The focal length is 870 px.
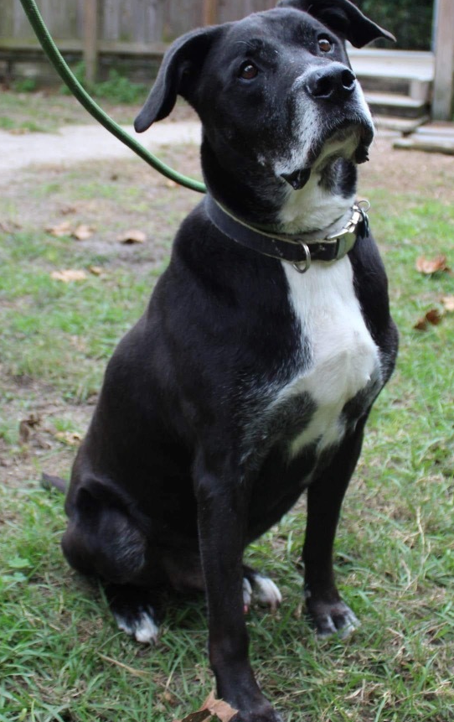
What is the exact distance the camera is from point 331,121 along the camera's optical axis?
1.85 metres

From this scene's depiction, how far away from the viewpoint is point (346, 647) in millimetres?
2250

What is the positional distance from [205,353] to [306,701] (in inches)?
34.2

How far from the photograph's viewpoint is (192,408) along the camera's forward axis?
2002mm

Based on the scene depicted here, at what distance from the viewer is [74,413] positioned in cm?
345

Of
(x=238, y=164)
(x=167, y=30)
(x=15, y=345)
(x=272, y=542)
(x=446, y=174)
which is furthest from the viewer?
(x=167, y=30)

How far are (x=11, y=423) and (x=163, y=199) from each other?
10.1ft

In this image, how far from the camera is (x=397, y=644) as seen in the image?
2229 mm

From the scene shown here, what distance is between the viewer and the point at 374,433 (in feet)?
10.5

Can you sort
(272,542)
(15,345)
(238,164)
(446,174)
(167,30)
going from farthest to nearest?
(167,30) → (446,174) → (15,345) → (272,542) → (238,164)

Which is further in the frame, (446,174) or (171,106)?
(446,174)

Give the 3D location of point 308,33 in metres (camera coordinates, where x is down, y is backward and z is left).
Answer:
(-0.77, -2.06, -0.19)

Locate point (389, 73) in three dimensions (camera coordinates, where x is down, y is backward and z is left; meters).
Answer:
(-3.26, -9.89, -1.85)

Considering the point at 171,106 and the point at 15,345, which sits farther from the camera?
the point at 15,345

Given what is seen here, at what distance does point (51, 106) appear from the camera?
409 inches

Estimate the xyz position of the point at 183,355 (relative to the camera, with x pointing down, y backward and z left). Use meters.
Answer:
(-0.01, -2.00, 0.10)

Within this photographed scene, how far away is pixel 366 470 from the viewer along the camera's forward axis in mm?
3016

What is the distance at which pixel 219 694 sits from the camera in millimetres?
2037

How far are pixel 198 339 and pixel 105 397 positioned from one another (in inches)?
18.8

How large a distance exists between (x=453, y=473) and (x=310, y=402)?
3.92 feet

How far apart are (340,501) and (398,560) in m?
0.37

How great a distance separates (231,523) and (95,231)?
3749 millimetres

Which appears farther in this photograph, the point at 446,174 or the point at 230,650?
the point at 446,174
